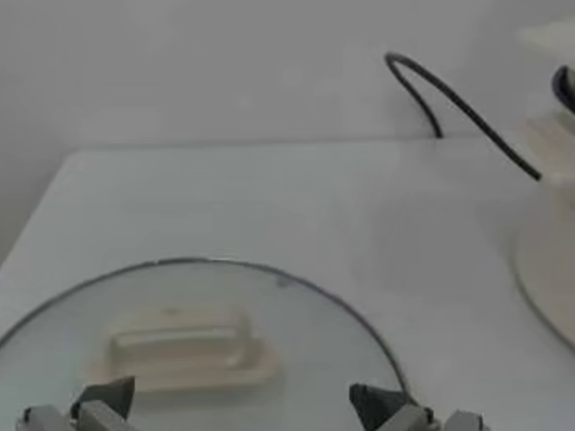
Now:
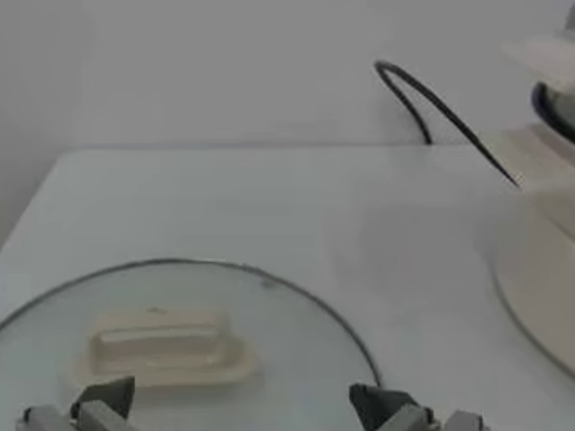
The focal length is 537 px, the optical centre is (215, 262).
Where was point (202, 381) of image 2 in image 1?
[221, 382]
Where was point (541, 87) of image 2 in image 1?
[563, 72]
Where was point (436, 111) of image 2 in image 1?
[448, 103]
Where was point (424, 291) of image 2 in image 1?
[443, 287]
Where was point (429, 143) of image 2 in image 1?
[440, 137]
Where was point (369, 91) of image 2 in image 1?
[379, 85]
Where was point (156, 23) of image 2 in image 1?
[163, 21]
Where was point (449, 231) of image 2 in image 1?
[465, 225]
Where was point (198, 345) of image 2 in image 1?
[217, 345]
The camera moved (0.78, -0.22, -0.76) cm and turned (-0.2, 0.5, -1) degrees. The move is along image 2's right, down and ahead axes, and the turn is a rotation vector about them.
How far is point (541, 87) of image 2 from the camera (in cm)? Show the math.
In image 1: (563, 72)
Lens distortion: small
Corrected for the turn = (563, 72) rotated by (0.2, -0.5, 1) degrees = (560, 77)
Parallax in x = 560 - 541 = 19 px
Pixels from centre = 560 - 215 = 345 px
Depth = (focal length * move right - pixels from centre * move ahead) / parallax = (537 * 0.78 - 345 * (-0.76)) / 19 = (418.86 - (-262.2)) / 19 = 681.06 / 19 = 35.8 cm
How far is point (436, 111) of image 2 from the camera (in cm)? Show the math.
In image 1: (448, 103)
Lens distortion: small
Corrected for the turn = (448, 103) rotated by (0.2, -0.5, 1) degrees = (445, 106)
Parallax in x = 445 - 436 = 9 px, too small to triangulate
Estimated depth: about 63.4 cm
